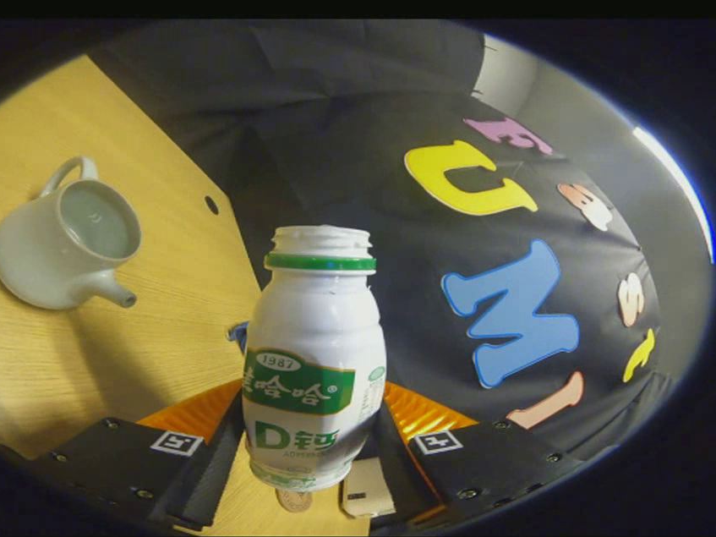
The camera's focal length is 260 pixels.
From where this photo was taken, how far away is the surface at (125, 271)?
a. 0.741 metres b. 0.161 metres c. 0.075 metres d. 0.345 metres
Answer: b
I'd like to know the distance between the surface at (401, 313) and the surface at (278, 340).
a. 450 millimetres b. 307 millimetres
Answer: a
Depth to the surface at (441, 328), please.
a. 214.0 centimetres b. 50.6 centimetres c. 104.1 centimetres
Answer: b
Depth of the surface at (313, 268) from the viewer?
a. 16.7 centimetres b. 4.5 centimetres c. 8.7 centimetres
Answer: c
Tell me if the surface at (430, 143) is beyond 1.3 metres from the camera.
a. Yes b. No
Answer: b
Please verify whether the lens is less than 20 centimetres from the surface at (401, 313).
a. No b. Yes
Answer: a
